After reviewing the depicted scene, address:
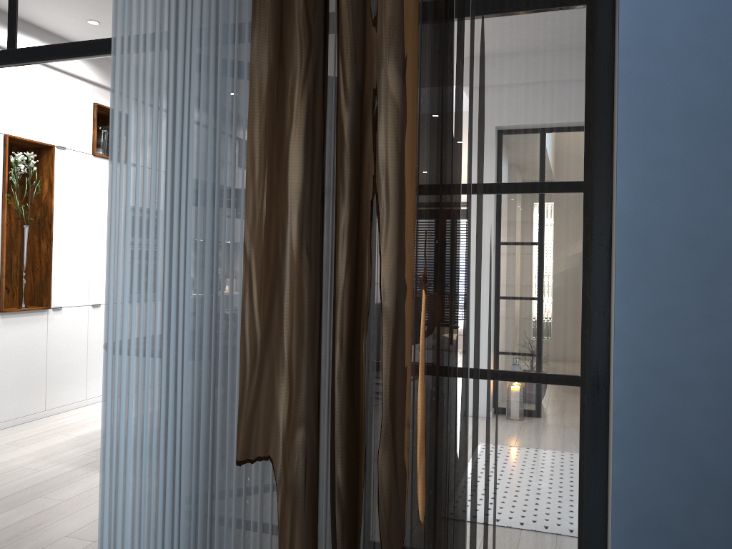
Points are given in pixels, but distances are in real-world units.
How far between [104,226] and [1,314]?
1.39 m

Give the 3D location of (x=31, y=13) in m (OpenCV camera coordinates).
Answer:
(-1.20, -0.88, 2.28)

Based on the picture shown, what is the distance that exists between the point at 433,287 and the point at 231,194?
595mm

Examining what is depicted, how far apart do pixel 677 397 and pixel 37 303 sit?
539 cm

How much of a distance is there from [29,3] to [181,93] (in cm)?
98

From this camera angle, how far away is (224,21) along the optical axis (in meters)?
1.73

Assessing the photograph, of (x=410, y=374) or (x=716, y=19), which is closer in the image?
(x=410, y=374)

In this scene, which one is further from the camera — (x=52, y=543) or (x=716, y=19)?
(x=52, y=543)

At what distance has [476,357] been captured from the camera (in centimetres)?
151

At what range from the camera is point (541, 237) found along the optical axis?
1709 mm

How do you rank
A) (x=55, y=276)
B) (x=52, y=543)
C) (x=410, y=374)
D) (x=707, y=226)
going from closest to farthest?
(x=410, y=374)
(x=707, y=226)
(x=52, y=543)
(x=55, y=276)

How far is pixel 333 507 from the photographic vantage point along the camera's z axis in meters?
1.50

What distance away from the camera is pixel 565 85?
1.70 metres

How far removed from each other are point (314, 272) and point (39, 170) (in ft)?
16.3

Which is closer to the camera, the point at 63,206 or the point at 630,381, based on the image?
the point at 630,381

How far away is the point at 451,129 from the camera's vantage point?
1541 mm

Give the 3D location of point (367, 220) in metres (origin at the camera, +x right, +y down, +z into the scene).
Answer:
(0.00, -0.09, 1.51)

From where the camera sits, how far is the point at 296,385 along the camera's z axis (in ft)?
5.02

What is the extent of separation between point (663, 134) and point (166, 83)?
54.4 inches

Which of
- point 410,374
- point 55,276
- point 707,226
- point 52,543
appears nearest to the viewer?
point 410,374

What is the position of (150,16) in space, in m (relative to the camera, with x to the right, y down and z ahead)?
(-0.61, -0.69, 1.80)

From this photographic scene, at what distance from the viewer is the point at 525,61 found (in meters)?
1.73

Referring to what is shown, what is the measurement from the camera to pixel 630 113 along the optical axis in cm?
175
